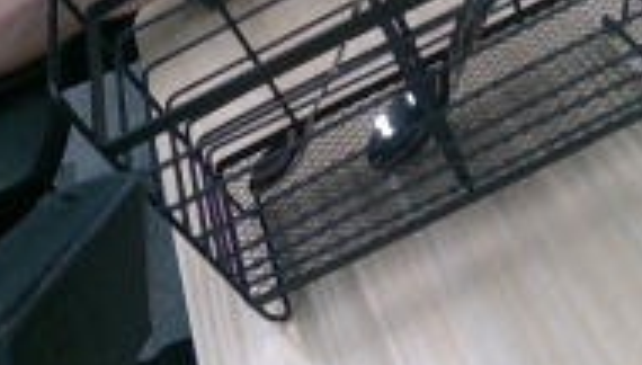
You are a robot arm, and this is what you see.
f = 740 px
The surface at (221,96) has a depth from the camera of 20.9 centimetres.
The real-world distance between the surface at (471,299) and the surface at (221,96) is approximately 13.5 centimetres.
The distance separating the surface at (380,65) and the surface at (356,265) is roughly 11.1 centimetres.
